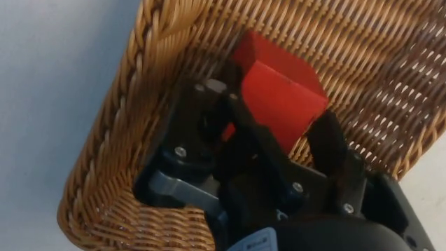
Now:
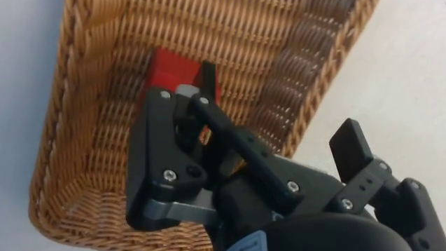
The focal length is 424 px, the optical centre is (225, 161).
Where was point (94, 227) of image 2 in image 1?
[131, 237]
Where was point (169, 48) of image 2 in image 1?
[263, 32]
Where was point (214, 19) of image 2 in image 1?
[328, 4]
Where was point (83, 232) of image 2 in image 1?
[119, 242]
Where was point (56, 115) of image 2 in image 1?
[118, 100]
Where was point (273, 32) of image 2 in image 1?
[393, 30]
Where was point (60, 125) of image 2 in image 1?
[121, 113]
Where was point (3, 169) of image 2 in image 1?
[27, 152]
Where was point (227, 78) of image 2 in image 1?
[323, 79]
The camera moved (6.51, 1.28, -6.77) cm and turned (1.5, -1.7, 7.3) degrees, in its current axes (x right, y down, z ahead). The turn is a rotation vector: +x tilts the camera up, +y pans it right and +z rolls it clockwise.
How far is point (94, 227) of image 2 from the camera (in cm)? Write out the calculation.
In image 1: (131, 237)
Lens distortion: small
Without the rotation = (131, 237) rotated by (-1.5, 1.7, -7.3) degrees = (155, 259)
Disparity in x = 155 - 94 = 61 px
Pixels from centre = 155 - 225 = -70 px
Depth = (focal length · move right - pixels from centre · move ahead) / disparity = (424 · 6.51 - (-70) · (-6.77)) / 61 = (2760.24 - 473.9) / 61 = 2286.34 / 61 = 37.5 cm
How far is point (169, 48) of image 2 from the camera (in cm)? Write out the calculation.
In image 1: (263, 32)
Lens distortion: small
Without the rotation = (263, 32) rotated by (-1.5, 1.7, -7.3) degrees = (259, 39)
Disparity in x = 259 - 169 = 90 px
Pixels from centre = 259 - 225 = 34 px
Depth = (focal length · move right - pixels from centre · move ahead) / disparity = (424 · 6.51 - 34 · (-6.77)) / 90 = (2760.24 - (-230.18)) / 90 = 2990.42 / 90 = 33.2 cm
